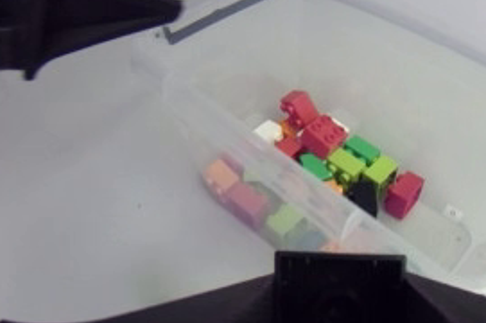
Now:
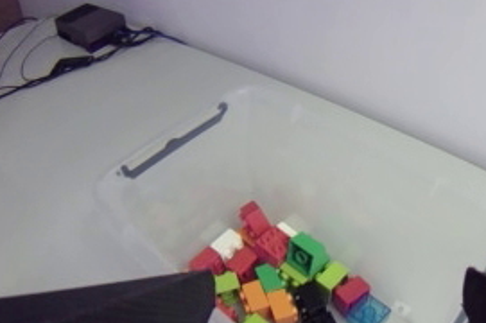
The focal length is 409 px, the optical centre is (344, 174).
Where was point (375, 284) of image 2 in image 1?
[427, 184]
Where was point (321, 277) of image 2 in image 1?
[370, 171]
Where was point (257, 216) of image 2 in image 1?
[305, 104]
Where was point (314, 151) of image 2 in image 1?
[374, 27]
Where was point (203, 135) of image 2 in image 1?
[253, 8]
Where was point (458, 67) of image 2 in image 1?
out of view
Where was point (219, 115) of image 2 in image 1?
out of view
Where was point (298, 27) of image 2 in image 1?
out of view
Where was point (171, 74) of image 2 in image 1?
out of view
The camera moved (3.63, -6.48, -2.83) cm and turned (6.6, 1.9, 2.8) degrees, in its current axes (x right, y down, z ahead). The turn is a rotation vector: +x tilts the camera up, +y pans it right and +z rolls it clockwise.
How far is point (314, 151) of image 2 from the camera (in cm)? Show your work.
Match in image 1: (374, 27)
Lens distortion: too large to triangulate
Depth ~ 36.7 cm
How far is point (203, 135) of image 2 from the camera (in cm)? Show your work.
Match in image 1: (253, 8)
Lens distortion: too large to triangulate
Depth ~ 36.7 cm
